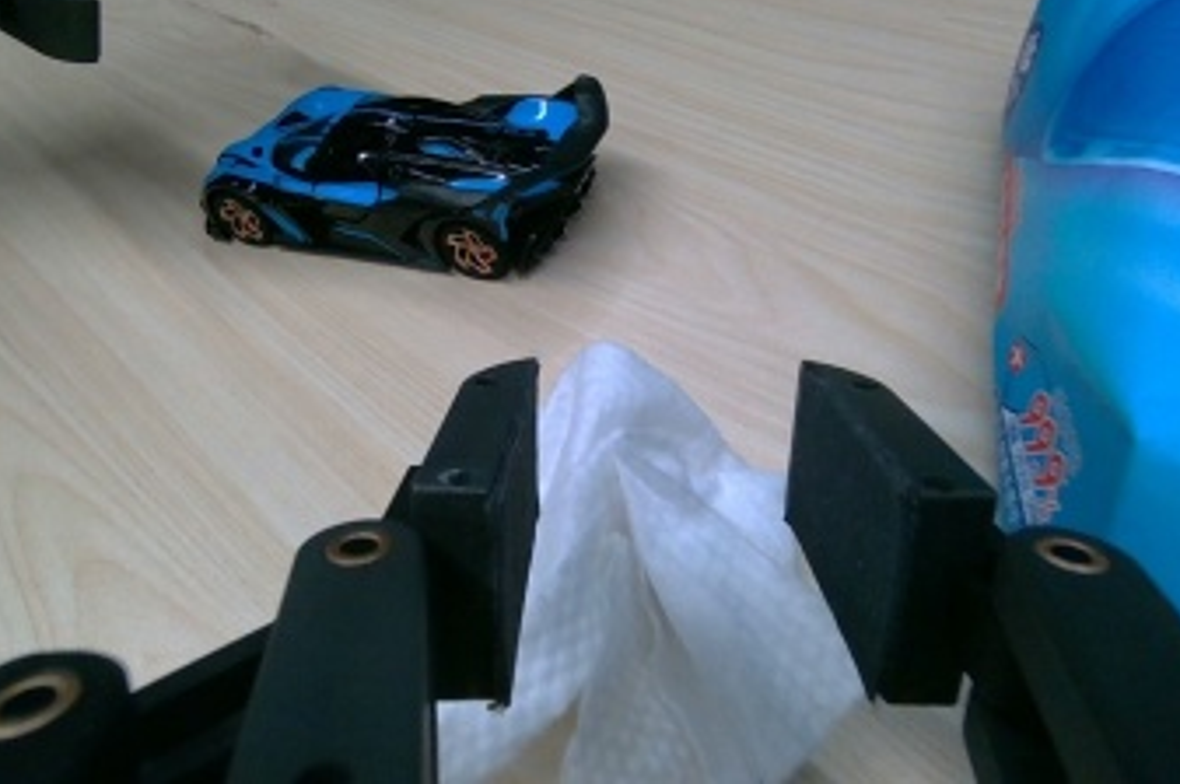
Let me know the length of the car at (x=414, y=180). [cm]
=> 13.1 centimetres
Need depth of the white tissue from the camera. [cm]
=> 13.3 centimetres
What's the length of the vector from the white tissue at (x=635, y=666) to the car at (x=414, y=180), in cm?
=> 15.5 centimetres
Find the depth of the car at (x=414, y=180). [cm]
=> 22.7 centimetres
